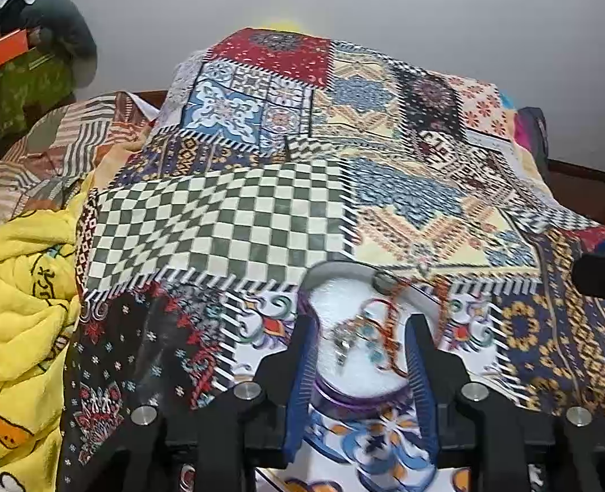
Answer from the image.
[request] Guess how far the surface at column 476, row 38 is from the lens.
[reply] 117.3 cm.
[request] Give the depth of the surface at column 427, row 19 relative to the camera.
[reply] 114.1 cm.
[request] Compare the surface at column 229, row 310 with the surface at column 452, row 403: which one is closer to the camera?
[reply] The surface at column 452, row 403.
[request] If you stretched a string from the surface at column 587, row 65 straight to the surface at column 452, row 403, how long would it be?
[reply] 196.6 cm.
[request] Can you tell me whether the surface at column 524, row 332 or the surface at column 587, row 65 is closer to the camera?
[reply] The surface at column 524, row 332.
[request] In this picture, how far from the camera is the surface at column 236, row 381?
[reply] 20.0 cm.
